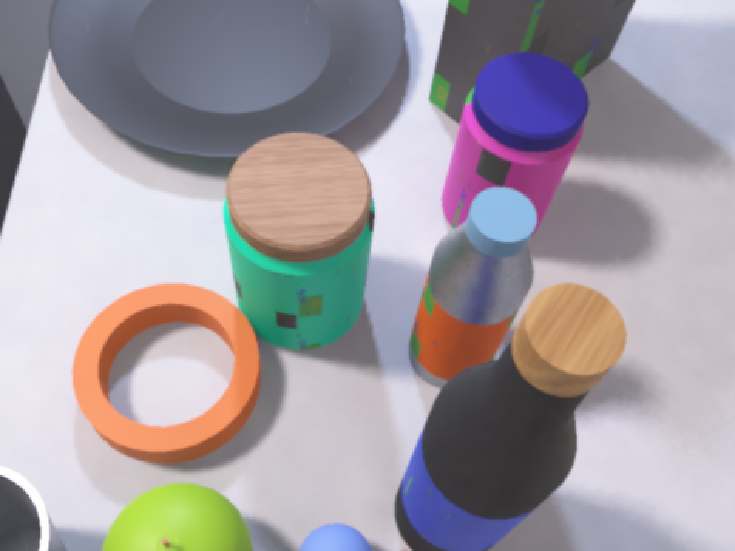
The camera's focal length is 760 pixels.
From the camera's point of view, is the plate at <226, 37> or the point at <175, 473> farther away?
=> plate at <226, 37>
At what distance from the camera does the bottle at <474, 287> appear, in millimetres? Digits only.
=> 364
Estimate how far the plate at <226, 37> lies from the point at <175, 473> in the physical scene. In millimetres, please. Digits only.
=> 336
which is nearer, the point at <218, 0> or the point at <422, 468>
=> point at <422, 468>
